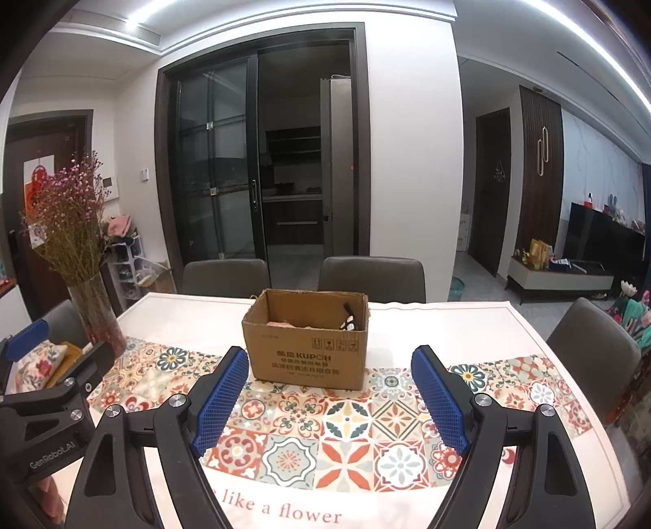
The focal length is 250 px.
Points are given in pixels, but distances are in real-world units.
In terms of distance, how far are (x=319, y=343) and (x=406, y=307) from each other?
41.9 centimetres

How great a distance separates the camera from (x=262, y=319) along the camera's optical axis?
0.54m

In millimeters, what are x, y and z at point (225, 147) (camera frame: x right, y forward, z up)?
(-716, 1454, 916)

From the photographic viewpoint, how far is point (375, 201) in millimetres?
1439

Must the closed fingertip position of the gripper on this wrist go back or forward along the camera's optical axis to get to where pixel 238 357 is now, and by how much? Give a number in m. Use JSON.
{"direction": "back", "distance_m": 0.029}

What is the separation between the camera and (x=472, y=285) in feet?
8.04

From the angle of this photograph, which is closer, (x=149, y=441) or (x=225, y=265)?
(x=149, y=441)

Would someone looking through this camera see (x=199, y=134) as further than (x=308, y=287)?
No

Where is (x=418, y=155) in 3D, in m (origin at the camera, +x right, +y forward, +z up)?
(0.528, 1.290, 0.742)

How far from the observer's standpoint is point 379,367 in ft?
1.75

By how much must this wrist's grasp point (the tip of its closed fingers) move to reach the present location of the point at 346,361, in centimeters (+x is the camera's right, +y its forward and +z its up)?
(3.0, 30.6, -10.9)

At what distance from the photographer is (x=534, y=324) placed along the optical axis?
66.70 inches

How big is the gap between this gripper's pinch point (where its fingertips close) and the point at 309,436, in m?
0.34

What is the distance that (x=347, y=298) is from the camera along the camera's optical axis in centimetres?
54.4

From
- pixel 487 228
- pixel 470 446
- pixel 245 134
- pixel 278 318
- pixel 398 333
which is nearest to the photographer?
pixel 470 446

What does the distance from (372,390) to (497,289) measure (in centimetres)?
259.8

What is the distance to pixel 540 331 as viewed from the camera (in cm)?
159.9

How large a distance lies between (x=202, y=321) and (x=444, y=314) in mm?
750

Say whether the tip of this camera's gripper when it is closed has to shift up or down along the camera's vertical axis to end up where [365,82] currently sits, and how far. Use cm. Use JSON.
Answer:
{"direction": "up", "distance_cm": 119.7}

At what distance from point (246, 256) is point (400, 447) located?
5.587 feet

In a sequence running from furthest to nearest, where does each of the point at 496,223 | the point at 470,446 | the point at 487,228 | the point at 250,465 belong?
the point at 487,228 > the point at 496,223 > the point at 250,465 > the point at 470,446

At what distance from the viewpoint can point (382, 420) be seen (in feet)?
1.31

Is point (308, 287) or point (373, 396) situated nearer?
point (373, 396)

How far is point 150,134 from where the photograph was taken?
129.5cm

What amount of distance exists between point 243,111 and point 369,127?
2.780 ft

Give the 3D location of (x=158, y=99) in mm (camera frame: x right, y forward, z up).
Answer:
(-1282, 1175, 1356)

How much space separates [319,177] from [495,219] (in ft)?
8.24
